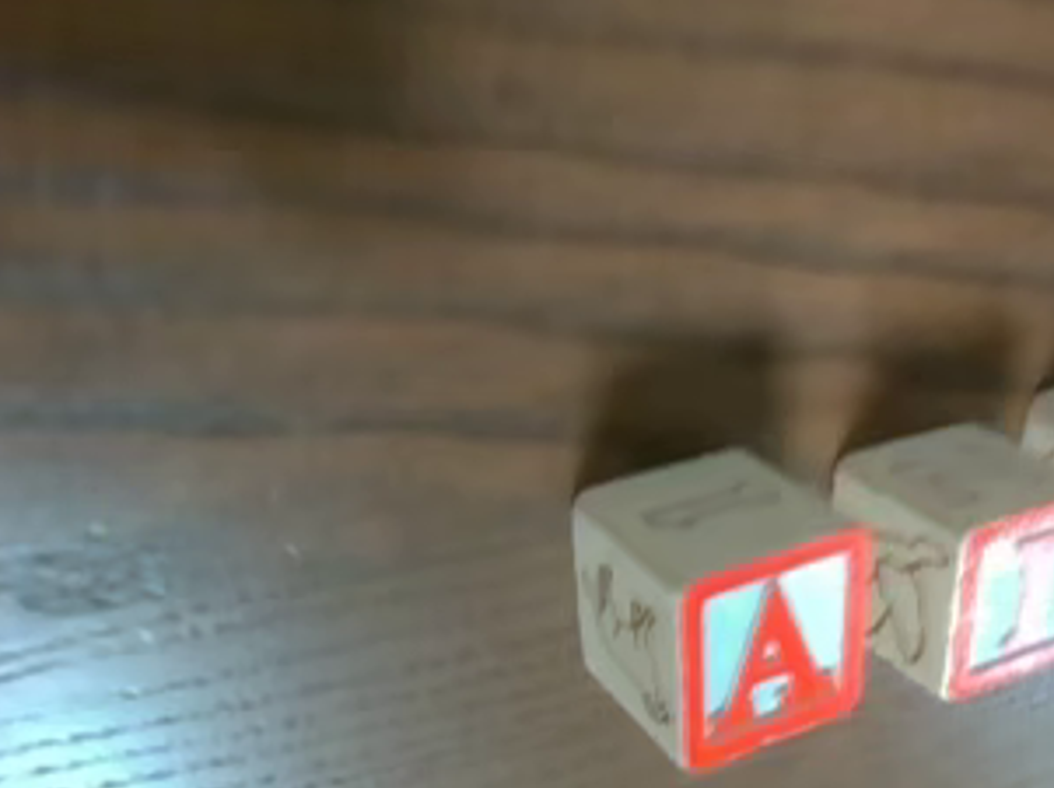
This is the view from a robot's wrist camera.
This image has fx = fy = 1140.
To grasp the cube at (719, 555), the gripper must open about 4.0 centimeters.
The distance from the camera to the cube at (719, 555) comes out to 14.3 centimeters.
